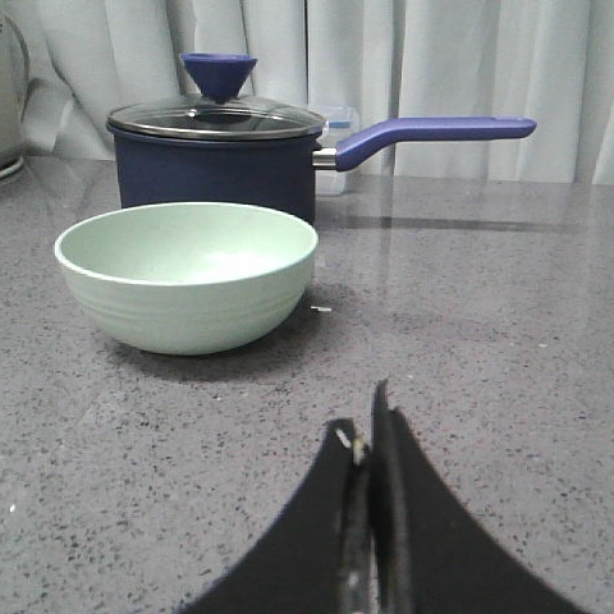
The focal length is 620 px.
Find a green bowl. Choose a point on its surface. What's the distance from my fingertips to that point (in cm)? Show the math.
Where the fingertips would meet: at (368, 463), depth ~ 11.7 cm
Green bowl: at (230, 262), depth ~ 39.8 cm
Forward = object depth - fingertip depth = 39.8 - 11.7 = 28.1 cm
Right of the fingertips ~ -8.6 cm
Down from the fingertips ~ -5.1 cm
Straight-line distance = sqrt(forward**2 + right**2 + down**2) = sqrt(28.1**2 + (-8.6)**2 + (-5.1)**2) = 29.8 cm
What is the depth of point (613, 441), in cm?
26.8
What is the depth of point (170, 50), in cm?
70.9
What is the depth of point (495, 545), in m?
0.074
